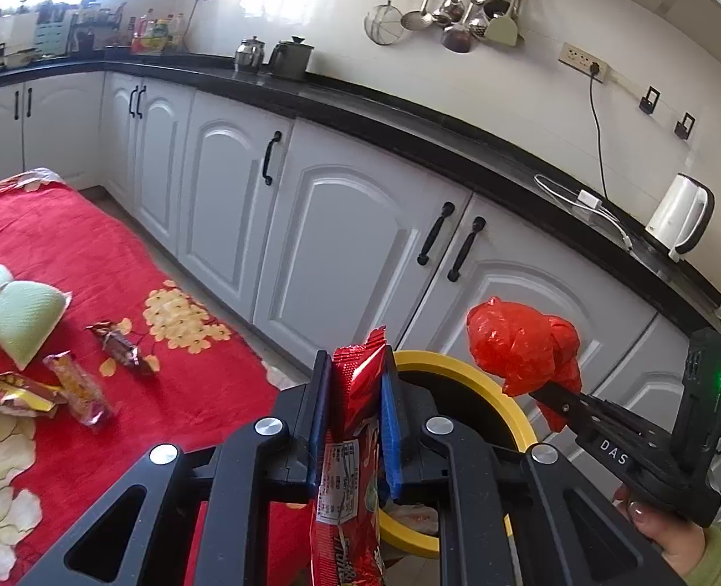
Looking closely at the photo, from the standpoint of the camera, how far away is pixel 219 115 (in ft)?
2.42

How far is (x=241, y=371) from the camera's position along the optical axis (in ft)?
0.87

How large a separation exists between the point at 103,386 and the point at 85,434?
0.156ft

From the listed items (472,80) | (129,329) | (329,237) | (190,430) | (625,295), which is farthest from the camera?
(472,80)

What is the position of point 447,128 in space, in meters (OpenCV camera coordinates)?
(0.287, -0.533, 0.996)

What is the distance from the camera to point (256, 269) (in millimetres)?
864

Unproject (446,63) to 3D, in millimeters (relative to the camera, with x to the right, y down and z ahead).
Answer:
(288, -746, 908)

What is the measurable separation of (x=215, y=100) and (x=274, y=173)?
29.2 centimetres

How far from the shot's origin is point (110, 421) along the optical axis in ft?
0.62

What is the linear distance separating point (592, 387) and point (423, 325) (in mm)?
368

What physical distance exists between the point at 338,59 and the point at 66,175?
1349 millimetres

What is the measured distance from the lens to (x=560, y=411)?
0.669ft

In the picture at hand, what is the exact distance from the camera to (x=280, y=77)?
104.6 cm

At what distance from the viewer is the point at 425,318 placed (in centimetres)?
66.1

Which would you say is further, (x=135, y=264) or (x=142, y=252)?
(x=142, y=252)

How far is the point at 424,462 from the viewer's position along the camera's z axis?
6.8cm

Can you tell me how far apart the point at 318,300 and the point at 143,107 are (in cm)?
96.1

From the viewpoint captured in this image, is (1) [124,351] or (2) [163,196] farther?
(2) [163,196]

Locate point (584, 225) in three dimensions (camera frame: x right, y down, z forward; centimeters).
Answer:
(33.6, -9.7, 42.3)

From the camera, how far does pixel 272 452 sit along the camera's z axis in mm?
69

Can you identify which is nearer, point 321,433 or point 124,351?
point 321,433

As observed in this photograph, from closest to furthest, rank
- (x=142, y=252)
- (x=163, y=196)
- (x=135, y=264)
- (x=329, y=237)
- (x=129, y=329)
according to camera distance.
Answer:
(x=129, y=329) → (x=135, y=264) → (x=142, y=252) → (x=329, y=237) → (x=163, y=196)

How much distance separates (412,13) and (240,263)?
100.0 centimetres
